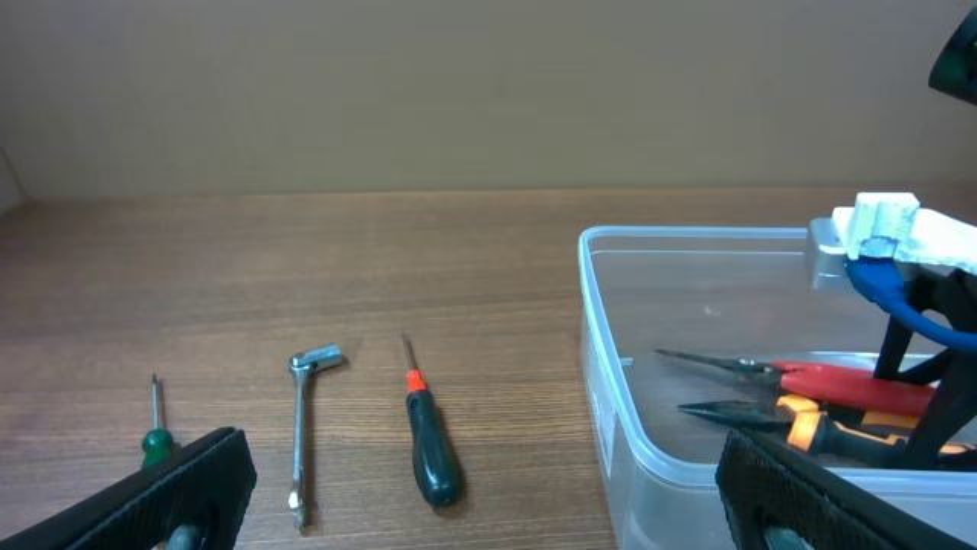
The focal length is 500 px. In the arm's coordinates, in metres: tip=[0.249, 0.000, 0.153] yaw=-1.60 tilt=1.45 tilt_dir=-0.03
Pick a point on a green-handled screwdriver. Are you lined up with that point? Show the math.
Green-handled screwdriver: pixel (157, 442)
Where the gripper would land, going straight down: below the picture
Error right in the picture ≈ -0.192 m
Error up in the picture ≈ 0.123 m
Picture right, in the arm's axes = (cos(yaw), sin(yaw)) = (cos(-1.60), sin(-1.60)) = (-0.029, -1.000)
Picture up, in the arm's axes = (-sin(yaw), cos(yaw)) = (1.000, -0.029)
Move = error right · picture right + error up · picture up = -0.192 · (-0.029, -1.000) + 0.123 · (1.000, -0.029) = (0.129, 0.188) m
New position = tip + move = (0.249, 0.000) + (0.129, 0.188) = (0.378, 0.188) m
Length of the move = √(0.129² + 0.188²) = 0.228 m
Lined up (within 0.02 m)? 0.228 ≥ 0.02, so no
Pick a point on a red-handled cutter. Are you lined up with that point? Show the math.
Red-handled cutter: pixel (835, 384)
Where the gripper would land, going straight down: below the picture
Error right in the picture ≈ 0.209 m
Error up in the picture ≈ 0.153 m
Picture right, in the arm's axes = (cos(yaw), sin(yaw)) = (cos(-1.60), sin(-1.60)) = (-0.029, -1.000)
Picture up, in the arm's axes = (-sin(yaw), cos(yaw)) = (1.000, -0.029)
Move = error right · picture right + error up · picture up = 0.209 · (-0.029, -1.000) + 0.153 · (1.000, -0.029) = (0.147, -0.213) m
New position = tip + move = (0.249, 0.000) + (0.147, -0.213) = (0.396, -0.213) m
Length of the move = √(0.147² + (-0.213)²) = 0.259 m
Lined up (within 0.02 m)? 0.259 ≥ 0.02, so no
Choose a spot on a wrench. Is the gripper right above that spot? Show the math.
Wrench: pixel (316, 359)
Where the gripper would land, going straight down: below the picture
Error right in the picture ≈ -0.122 m
Error up in the picture ≈ 0.199 m
Picture right, in the arm's axes = (cos(yaw), sin(yaw)) = (cos(-1.60), sin(-1.60)) = (-0.029, -1.000)
Picture up, in the arm's axes = (-sin(yaw), cos(yaw)) = (1.000, -0.029)
Move = error right · picture right + error up · picture up = -0.122 · (-0.029, -1.000) + 0.199 · (1.000, -0.029) = (0.203, 0.116) m
New position = tip + move = (0.249, 0.000) + (0.203, 0.116) = (0.452, 0.116) m
Length of the move = √(0.203² + 0.116²) = 0.234 m
Lined up (within 0.02 m)? 0.234 ≥ 0.02, so no
